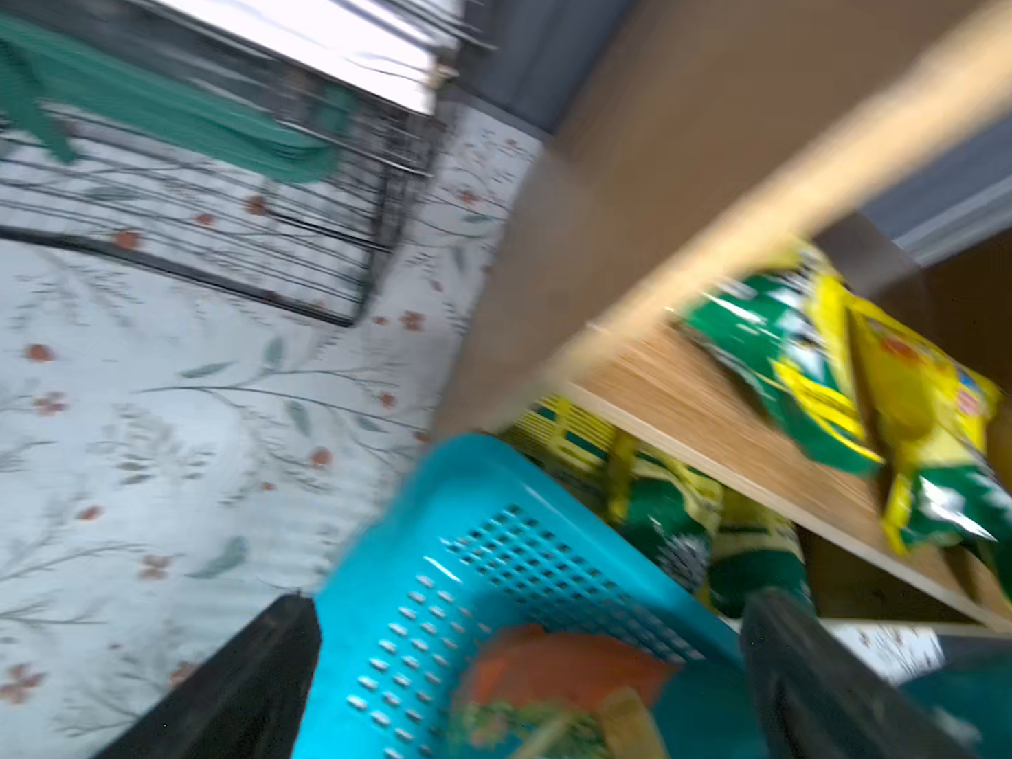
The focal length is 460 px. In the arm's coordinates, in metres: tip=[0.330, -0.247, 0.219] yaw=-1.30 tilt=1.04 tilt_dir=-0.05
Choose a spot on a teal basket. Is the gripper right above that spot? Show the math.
Teal basket: pixel (486, 552)
Going straight down, the gripper lands at: (351, 615)
Error right in the image ≈ 0.063 m
Error up in the image ≈ 0.030 m
Image right, in the arm's axes = (cos(yaw), sin(yaw)) = (cos(-1.30), sin(-1.30)) = (0.267, -0.964)
Image up, in the arm's axes = (-sin(yaw), cos(yaw)) = (0.964, 0.267)
Move = error right × image right + error up × image up = 0.063 × (0.267, -0.964) + 0.030 × (0.964, 0.267) = (0.046, -0.053) m
Goal = tip + move = (0.330, -0.247) + (0.046, -0.053) = (0.376, -0.300) m
Length of the move = √(0.046² + (-0.053)²) = 0.070 m
Lined up (within 0.02 m)? 0.070 ≥ 0.02, so no
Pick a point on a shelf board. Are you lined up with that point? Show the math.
Shelf board: pixel (664, 392)
Going straight down, the gripper lands at: (351, 615)
Error right in the image ≈ 0.083 m
Error up in the image ≈ 0.076 m
Image right, in the arm's axes = (cos(yaw), sin(yaw)) = (cos(-1.30), sin(-1.30)) = (0.267, -0.964)
Image up, in the arm's axes = (-sin(yaw), cos(yaw)) = (0.964, 0.267)
Move = error right × image right + error up × image up = 0.083 × (0.267, -0.964) + 0.076 × (0.964, 0.267) = (0.095, -0.060) m
Goal = tip + move = (0.330, -0.247) + (0.095, -0.060) = (0.425, -0.307) m
Length of the move = √(0.095² + (-0.060)²) = 0.112 m
Lined up (within 0.02 m)? 0.112 ≥ 0.02, so no
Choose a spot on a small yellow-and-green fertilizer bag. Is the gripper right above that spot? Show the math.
Small yellow-and-green fertilizer bag: pixel (934, 403)
Going straight down, the gripper lands at: (351, 615)
Error right in the image ≈ 0.235 m
Error up in the image ≈ 0.087 m
Image right, in the arm's axes = (cos(yaw), sin(yaw)) = (cos(-1.30), sin(-1.30)) = (0.267, -0.964)
Image up, in the arm's axes = (-sin(yaw), cos(yaw)) = (0.964, 0.267)
Move = error right × image right + error up × image up = 0.235 × (0.267, -0.964) + 0.087 × (0.964, 0.267) = (0.147, -0.203) m
Goal = tip + move = (0.330, -0.247) + (0.147, -0.203) = (0.477, -0.450) m
Length of the move = √(0.147² + (-0.203)²) = 0.251 m
Lined up (within 0.02 m)? 0.251 ≥ 0.02, so no
